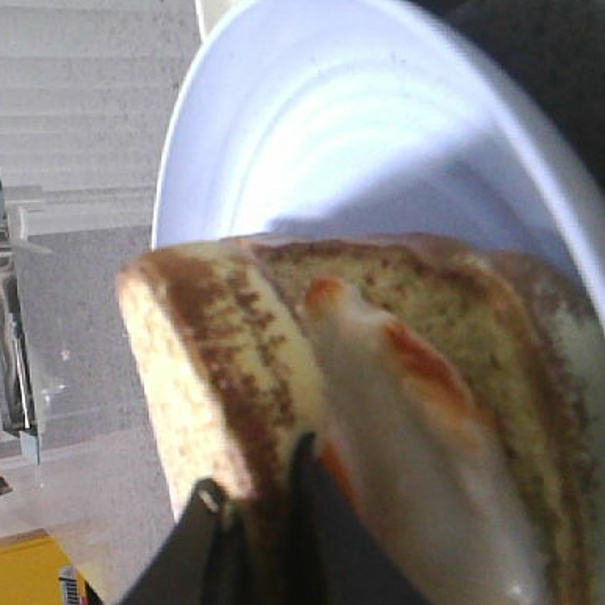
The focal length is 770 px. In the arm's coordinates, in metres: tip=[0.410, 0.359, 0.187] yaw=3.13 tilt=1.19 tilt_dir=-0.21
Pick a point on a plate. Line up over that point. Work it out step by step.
Plate: at (337, 113)
Spot straight below the gripper: (598, 468)
Offset right in the picture ≈ -0.069 m
Offset up in the picture ≈ 0.068 m
Picture right, in the arm's axes = (cos(yaw), sin(yaw)) = (cos(3.13), sin(3.13)) = (-1.000, 0.012)
Picture up, in the arm's axes = (-sin(yaw), cos(yaw)) = (-0.012, -1.000)
Move = offset right · picture right + offset up · picture up = -0.069 · (-1.000, 0.012) + 0.068 · (-0.012, -1.000) = (0.068, -0.069) m
Target = tip + move = (0.410, 0.359) + (0.068, -0.069) = (0.478, 0.290) m
Distance to move = √(0.068² + (-0.069)²) = 0.097 m
Lined up before the move (within 0.02 m)? 0.097 ≥ 0.02, so no
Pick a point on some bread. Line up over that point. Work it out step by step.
Bread: at (218, 344)
Spot straight below the gripper: (598, 468)
Offset right in the picture ≈ 0.001 m
Offset up in the picture ≈ 0.031 m
Picture right, in the arm's axes = (cos(yaw), sin(yaw)) = (cos(3.13), sin(3.13)) = (-1.000, 0.012)
Picture up, in the arm's axes = (-sin(yaw), cos(yaw)) = (-0.012, -1.000)
Move = offset right · picture right + offset up · picture up = 0.001 · (-1.000, 0.012) + 0.031 · (-0.012, -1.000) = (-0.001, -0.031) m
Target = tip + move = (0.410, 0.359) + (-0.001, -0.031) = (0.409, 0.328) m
Distance to move = √((-0.001)² + (-0.031)²) = 0.031 m
Lined up before the move (within 0.02 m)? 0.031 ≥ 0.02, so no
